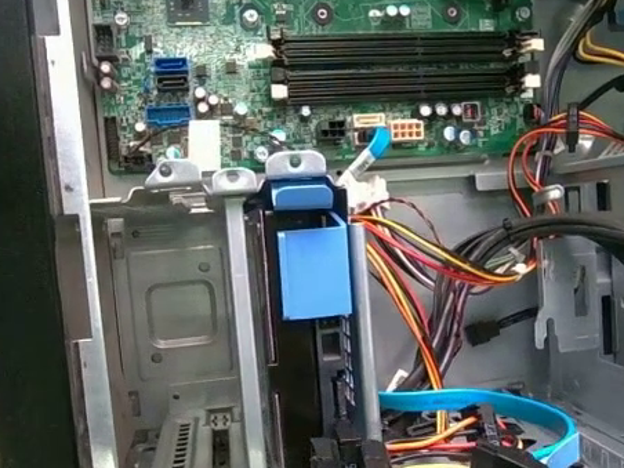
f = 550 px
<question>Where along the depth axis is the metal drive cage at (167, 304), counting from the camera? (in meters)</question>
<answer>0.305 m</answer>
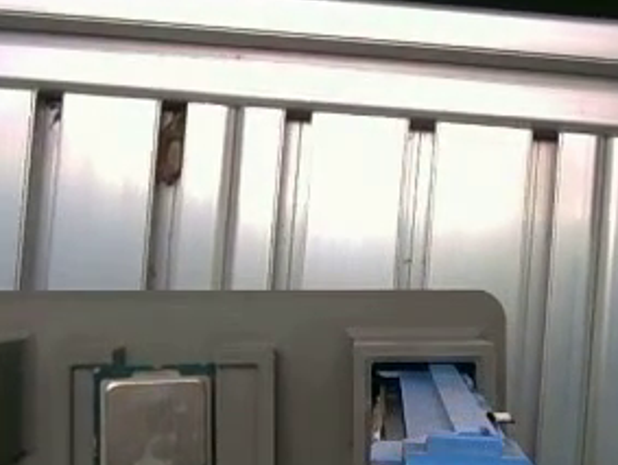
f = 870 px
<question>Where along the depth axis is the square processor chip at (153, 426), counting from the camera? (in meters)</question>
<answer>0.260 m</answer>
